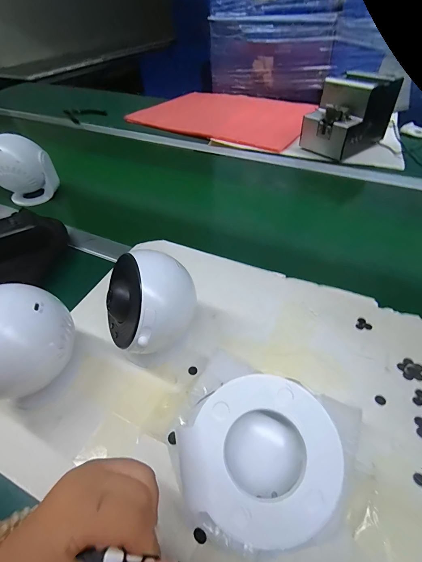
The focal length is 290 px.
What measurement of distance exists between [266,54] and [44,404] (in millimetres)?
1133

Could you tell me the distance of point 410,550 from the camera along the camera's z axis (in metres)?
0.223

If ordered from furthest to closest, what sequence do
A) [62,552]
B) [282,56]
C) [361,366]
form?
[282,56] → [361,366] → [62,552]

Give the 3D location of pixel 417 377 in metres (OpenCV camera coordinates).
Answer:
(0.224, 0.105, 0.319)

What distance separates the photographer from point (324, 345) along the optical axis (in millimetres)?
347

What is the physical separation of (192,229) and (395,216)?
0.802 m

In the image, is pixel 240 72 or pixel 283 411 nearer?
pixel 283 411

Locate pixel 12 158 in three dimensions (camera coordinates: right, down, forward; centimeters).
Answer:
(-35.5, -21.9, 52.7)

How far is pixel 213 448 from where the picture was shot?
0.173m

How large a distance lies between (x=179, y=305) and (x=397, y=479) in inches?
9.80

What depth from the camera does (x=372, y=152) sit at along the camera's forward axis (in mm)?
725

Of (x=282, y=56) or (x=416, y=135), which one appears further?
(x=282, y=56)

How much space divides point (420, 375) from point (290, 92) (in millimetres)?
1014

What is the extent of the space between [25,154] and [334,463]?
66.0 centimetres

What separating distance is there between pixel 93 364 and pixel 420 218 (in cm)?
119.4

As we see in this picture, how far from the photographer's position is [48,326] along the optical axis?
268 mm

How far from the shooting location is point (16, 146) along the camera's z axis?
21.25 inches

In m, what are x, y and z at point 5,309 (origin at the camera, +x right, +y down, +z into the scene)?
(-0.179, 0.025, 0.257)

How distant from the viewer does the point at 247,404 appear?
17.9 centimetres

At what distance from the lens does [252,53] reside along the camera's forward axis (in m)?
0.966

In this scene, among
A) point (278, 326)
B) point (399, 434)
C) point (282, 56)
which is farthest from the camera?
point (282, 56)

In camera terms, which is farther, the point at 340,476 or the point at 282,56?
the point at 282,56

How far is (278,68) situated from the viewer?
0.967m
